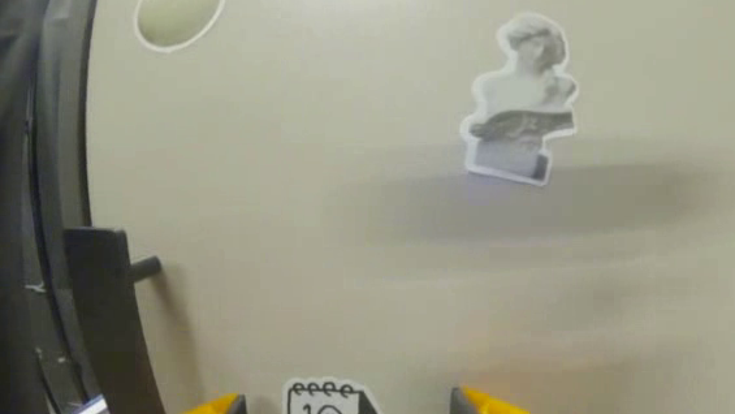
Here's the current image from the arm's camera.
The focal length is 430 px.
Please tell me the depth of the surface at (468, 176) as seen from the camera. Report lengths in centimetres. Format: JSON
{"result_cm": 12.5}

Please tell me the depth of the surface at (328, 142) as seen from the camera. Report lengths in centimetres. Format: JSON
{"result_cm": 13.4}

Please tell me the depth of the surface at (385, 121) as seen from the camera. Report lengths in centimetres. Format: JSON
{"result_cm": 13.0}

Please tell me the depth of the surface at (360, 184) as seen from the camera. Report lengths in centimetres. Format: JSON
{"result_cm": 13.2}

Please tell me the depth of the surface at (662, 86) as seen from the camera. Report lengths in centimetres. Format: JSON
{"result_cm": 11.0}

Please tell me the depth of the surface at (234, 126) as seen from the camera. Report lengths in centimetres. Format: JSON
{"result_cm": 14.1}

